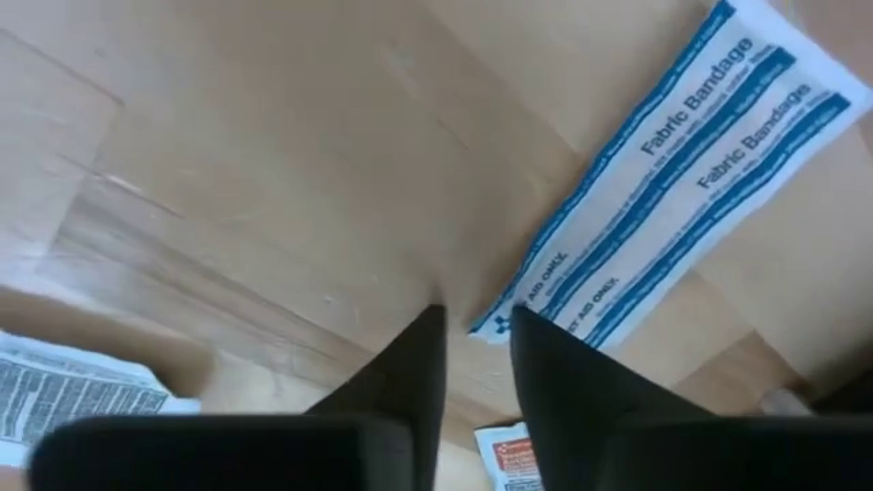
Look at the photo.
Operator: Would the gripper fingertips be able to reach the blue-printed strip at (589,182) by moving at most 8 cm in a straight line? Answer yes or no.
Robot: Yes
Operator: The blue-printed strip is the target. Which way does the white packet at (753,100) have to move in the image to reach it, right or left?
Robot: left
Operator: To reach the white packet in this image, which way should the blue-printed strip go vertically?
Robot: up
